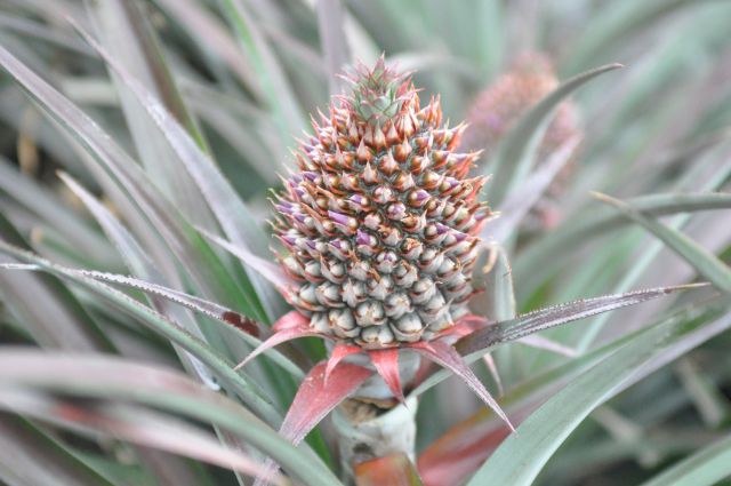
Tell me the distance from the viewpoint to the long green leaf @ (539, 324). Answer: I'd estimate 37.3 cm.
